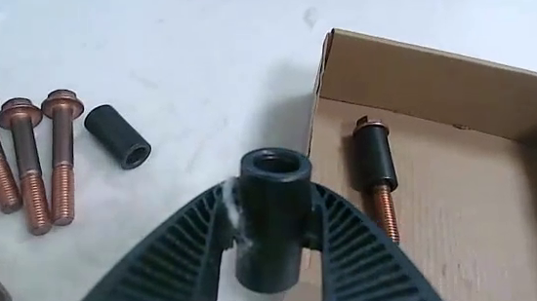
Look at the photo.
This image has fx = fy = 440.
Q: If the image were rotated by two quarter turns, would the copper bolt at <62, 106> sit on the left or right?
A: Right
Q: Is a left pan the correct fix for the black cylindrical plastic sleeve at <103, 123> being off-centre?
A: Yes
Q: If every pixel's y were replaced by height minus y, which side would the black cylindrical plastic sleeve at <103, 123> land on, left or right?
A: Left
